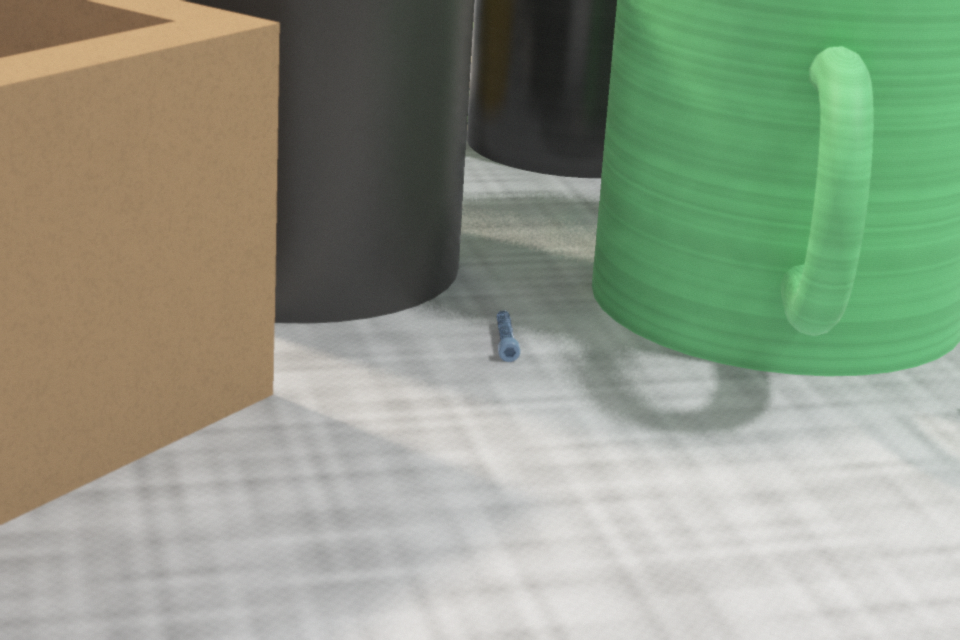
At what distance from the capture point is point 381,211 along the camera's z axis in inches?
14.85

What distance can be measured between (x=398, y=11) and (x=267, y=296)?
0.07 meters

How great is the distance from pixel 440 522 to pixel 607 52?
0.21 metres

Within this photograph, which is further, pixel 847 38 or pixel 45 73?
pixel 847 38

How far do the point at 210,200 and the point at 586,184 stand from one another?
190 millimetres

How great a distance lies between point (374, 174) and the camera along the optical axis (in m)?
0.37

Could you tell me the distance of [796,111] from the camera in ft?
1.15

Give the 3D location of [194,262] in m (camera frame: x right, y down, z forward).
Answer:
(-0.052, -0.010, 0.315)

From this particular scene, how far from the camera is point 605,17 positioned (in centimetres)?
47.5

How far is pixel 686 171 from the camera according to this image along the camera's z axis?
36.5cm

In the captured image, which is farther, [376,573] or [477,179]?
[477,179]

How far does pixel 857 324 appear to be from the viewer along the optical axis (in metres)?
0.37

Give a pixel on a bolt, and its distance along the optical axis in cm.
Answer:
[507,338], 36.8 cm

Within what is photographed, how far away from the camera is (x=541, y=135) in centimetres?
48.9

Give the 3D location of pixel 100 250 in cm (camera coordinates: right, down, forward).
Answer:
(-6.4, -1.2, 29.4)

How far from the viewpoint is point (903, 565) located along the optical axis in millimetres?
297

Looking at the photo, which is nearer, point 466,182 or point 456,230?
point 456,230

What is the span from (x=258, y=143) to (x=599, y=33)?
17.8 cm
